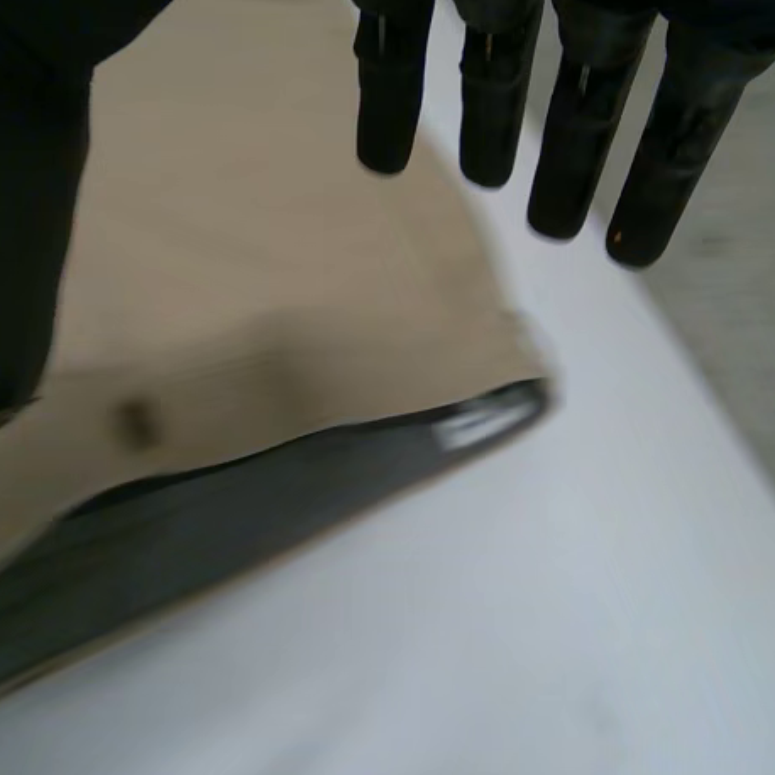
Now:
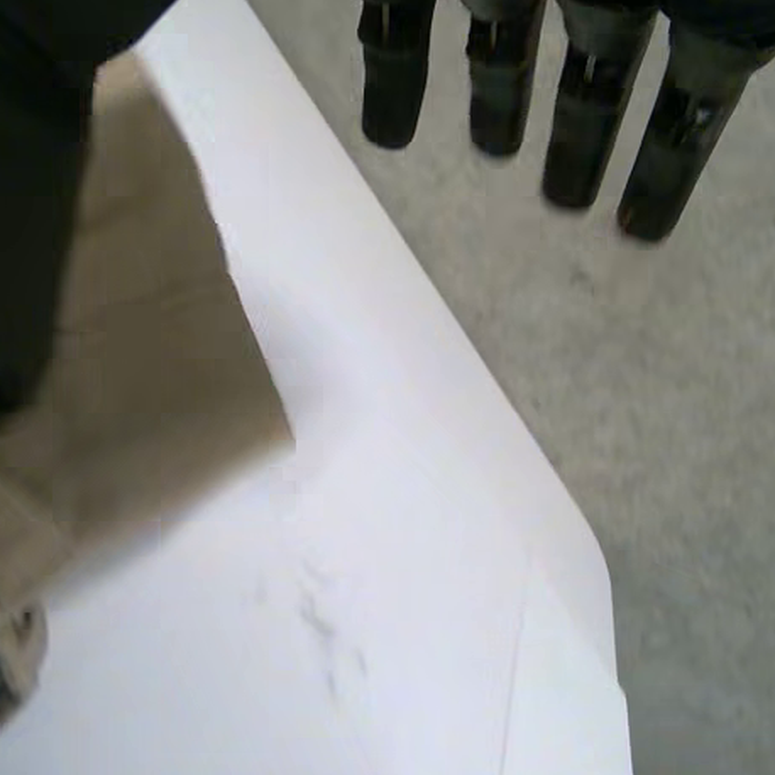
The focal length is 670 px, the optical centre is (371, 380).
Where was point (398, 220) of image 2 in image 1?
[691, 355]
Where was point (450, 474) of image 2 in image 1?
[721, 606]
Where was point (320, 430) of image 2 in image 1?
[606, 565]
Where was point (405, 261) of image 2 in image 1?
[695, 395]
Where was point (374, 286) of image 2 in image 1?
[662, 428]
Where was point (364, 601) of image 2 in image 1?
[631, 706]
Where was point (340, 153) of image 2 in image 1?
[639, 297]
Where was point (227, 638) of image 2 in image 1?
[534, 713]
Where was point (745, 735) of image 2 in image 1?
out of view
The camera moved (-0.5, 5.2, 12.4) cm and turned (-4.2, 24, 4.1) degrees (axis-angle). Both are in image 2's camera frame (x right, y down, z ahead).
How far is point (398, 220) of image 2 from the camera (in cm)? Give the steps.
In image 1: (691, 355)
Lens distortion: small
Without the rotation = (691, 355) rotated by (4.2, -24, -4.1) degrees = (386, 299)
Parallax in y = 299 − 220 = 79 px
Pixels from centre = 299 − 380 = -81 px
Depth = (focal length × move down − pixels from centre × move ahead) ÷ parallax = (670 × 5.2 − (-81) × 12.4) ÷ 79 = (3484 − (-1004.4)) ÷ 79 = 4488.4 ÷ 79 = 56.8 cm
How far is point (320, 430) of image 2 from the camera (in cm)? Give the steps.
In image 1: (606, 565)
Lens distortion: small
Without the rotation = (606, 565) rotated by (4.2, -24, -4.1) degrees = (325, 498)
Parallax in y = 498 − 430 = 68 px
Pixels from centre = 498 − 380 = 118 px
Depth = (focal length × move down − pixels from centre × move ahead) ÷ parallax = (670 × 5.2 − 118 × 12.4) ÷ 68 = (3484 − 1463.2) ÷ 68 = 2020.8 ÷ 68 = 29.7 cm
